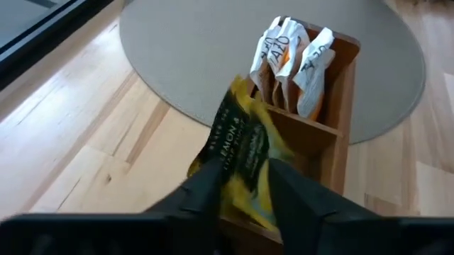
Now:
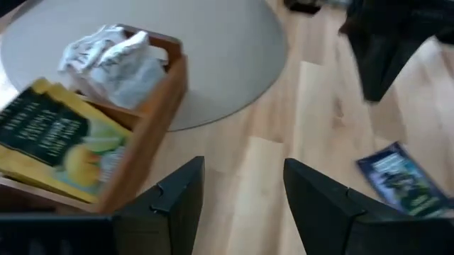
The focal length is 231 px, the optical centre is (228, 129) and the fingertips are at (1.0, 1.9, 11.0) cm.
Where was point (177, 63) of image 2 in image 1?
[349, 69]
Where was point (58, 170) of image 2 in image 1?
[253, 196]
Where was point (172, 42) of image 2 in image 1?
[353, 43]
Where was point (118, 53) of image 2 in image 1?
[317, 54]
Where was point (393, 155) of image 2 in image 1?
out of view
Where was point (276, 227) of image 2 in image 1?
out of view
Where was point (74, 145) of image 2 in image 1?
[263, 163]
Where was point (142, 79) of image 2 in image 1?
[315, 86]
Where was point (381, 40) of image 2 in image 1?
out of view
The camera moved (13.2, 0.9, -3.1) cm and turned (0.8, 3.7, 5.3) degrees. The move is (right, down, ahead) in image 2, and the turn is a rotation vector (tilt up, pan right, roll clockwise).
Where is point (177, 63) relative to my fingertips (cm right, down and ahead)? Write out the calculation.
Same point in image 1: (349, 69)
Lens distortion: small
With the camera's turn undone = (349, 69) rotated by (-0.8, -3.7, -5.3) degrees = (325, 64)
Shift in x = 325 − 177 = 148 px
Pixels from centre = 325 − 228 = 97 px
Depth = (focal length × move right − pixels from centre × move ahead) / shift = (231 × 13.2 − 97 × (-3.1)) / 148 = (3049.2 − (-300.7)) / 148 = 3349.9 / 148 = 22.6 cm
Right of the camera = (x − centre x) × depth / focal length = (177 − 228) × 22.6 / 231 = -5.0 cm
Down from the camera = (y − centre y) × depth / focal length = (63 − 129) × 22.6 / 231 = -6.5 cm
From the fingertips = (right, down, depth) − fingertips = (-5.0, -6.5, 22.6) − (1.0, 1.9, 11.0) = (-6.0, -8.4, 11.6) cm
Would the fingertips close on that exact spot? no
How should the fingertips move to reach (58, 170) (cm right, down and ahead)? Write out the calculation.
Same point in image 1: (253, 196)
Lens distortion: small
With the camera's turn undone = (253, 196) rotated by (-0.8, -3.7, -5.3) degrees = (244, 197)
Shift in x = 244 − 58 = 186 px
Pixels from centre = 244 − 228 = 16 px
Depth = (focal length × move right − pixels from centre × move ahead) / shift = (231 × 13.2 − 16 × (-3.1)) / 186 = (3049.2 − (-49.6)) / 186 = 3098.8 / 186 = 16.7 cm
Right of the camera ≈ -12.5 cm
Down from the camera ≈ 3.0 cm
From the fingertips = (right, down, depth) − fingertips = (-12.5, 3.0, 16.7) − (1.0, 1.9, 11.0) = (-13.5, 1.1, 5.7) cm
Would the fingertips close on that exact spot? no
